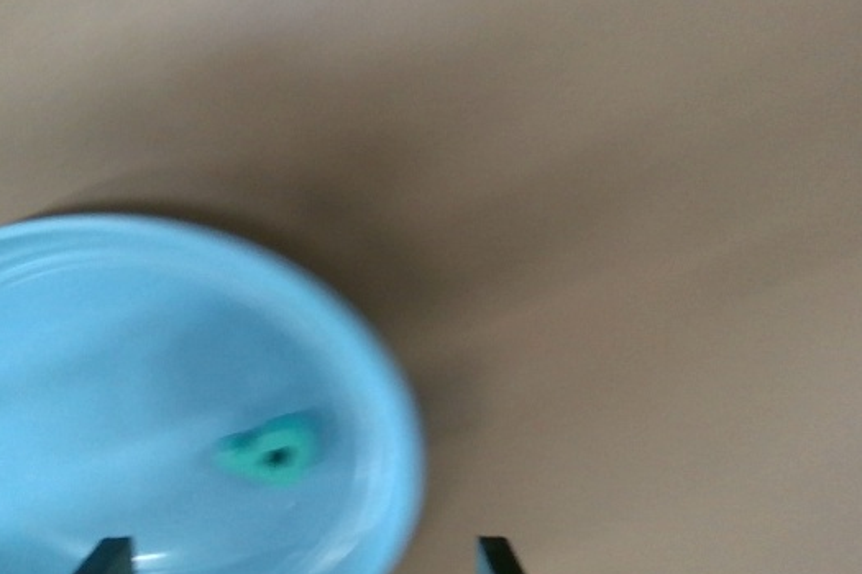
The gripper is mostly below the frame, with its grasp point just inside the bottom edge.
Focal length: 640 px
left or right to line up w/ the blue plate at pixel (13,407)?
Confirmed: left.

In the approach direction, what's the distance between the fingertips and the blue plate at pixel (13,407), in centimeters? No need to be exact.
About 5 cm.

